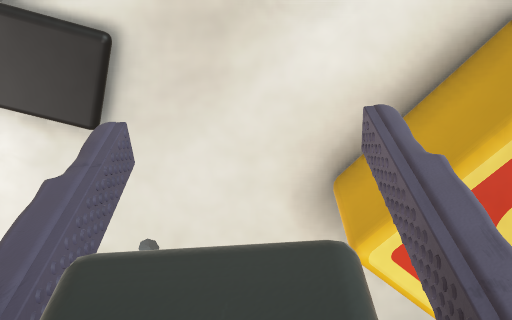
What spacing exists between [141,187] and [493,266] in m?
0.303

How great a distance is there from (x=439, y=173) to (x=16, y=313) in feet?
0.326

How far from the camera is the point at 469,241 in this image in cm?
9.7

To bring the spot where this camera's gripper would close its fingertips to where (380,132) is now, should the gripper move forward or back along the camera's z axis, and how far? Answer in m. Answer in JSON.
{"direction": "back", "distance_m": 0.024}

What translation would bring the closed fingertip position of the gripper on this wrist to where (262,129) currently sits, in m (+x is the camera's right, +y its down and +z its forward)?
(0.008, -0.013, 0.172)

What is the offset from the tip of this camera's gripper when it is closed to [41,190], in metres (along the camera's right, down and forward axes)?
(-0.053, 0.017, -0.042)

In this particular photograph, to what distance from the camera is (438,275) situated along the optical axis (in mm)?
99

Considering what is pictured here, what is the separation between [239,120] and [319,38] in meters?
0.078

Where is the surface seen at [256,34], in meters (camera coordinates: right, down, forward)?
(0.000, -0.081, 0.308)

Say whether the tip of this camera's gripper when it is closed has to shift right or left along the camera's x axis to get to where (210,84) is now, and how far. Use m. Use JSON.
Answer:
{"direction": "left", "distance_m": 0.027}

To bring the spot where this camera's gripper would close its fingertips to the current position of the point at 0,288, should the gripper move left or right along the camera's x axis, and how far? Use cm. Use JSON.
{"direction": "left", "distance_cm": 4.6}

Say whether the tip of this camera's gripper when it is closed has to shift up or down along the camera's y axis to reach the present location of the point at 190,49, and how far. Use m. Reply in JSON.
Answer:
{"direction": "up", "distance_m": 0.063}

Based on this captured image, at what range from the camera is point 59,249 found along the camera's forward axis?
10.7cm

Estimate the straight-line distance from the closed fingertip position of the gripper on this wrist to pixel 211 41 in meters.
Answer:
0.159

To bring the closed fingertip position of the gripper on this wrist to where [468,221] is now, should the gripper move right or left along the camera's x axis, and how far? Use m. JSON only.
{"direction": "right", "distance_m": 0.049}

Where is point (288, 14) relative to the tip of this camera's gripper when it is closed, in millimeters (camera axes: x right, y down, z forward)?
(24, -83, 133)

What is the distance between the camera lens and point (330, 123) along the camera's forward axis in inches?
13.32

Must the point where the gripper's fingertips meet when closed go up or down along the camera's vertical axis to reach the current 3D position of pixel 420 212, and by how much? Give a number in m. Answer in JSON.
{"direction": "down", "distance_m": 0.021}

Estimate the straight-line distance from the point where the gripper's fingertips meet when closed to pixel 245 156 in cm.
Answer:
18.2

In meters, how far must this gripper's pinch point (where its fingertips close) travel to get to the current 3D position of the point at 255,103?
0.165
